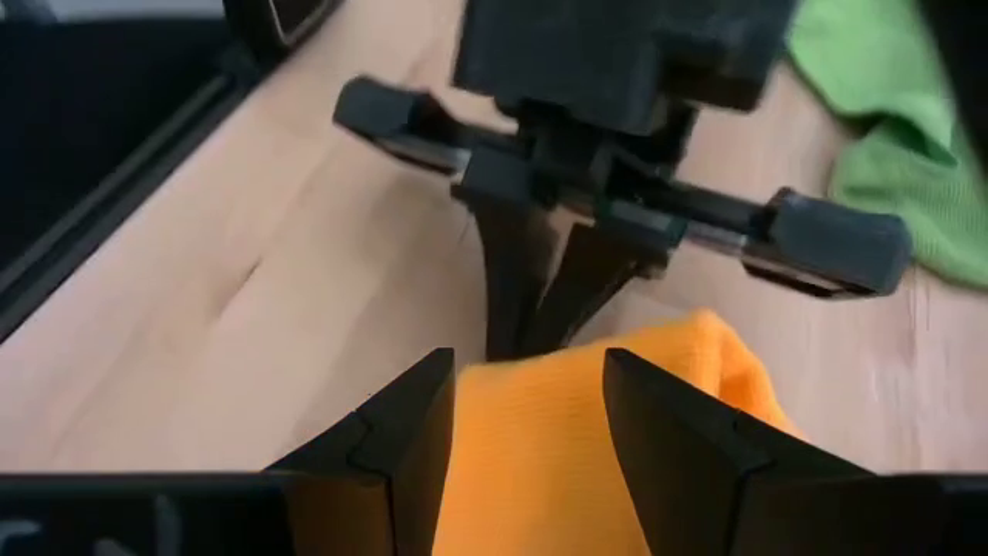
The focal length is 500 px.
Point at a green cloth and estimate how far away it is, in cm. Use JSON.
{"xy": [862, 51], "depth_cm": 33.7}
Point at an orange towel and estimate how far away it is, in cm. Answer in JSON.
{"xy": [519, 406], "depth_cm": 15.0}
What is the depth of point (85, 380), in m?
0.168
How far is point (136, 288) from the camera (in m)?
0.187
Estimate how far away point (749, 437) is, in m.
0.067
